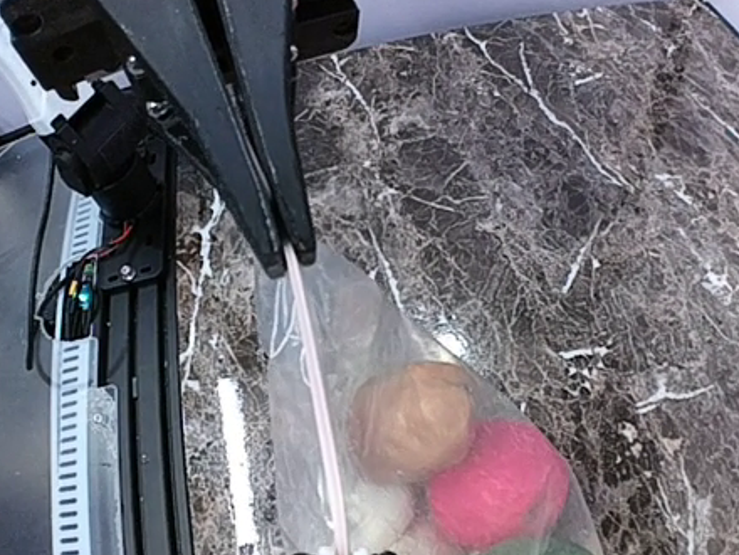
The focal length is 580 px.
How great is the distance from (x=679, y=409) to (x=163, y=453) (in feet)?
1.305

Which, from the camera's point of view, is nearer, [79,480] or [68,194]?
[79,480]

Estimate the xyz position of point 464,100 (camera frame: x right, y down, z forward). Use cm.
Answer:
(9.9, -18.3, 57.3)

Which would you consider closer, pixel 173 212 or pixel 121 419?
pixel 121 419

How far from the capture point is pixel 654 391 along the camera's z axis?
1.294ft

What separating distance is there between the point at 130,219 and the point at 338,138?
22.1 cm

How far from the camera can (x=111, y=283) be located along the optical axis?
499 mm

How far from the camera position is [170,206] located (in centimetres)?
54.8

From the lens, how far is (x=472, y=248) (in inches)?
18.86

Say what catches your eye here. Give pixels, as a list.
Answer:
- zipper [319,401]

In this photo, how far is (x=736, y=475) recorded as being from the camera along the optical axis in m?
0.351

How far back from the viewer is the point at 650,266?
448mm

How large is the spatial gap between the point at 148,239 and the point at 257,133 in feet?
1.453

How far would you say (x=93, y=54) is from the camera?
14.1 cm

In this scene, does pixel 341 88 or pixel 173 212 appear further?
pixel 341 88

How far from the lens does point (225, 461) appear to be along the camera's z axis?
0.408m

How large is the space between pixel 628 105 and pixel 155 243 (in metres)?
0.498

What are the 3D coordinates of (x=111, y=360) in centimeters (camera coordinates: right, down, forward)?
(-22.4, 7.2, 46.3)
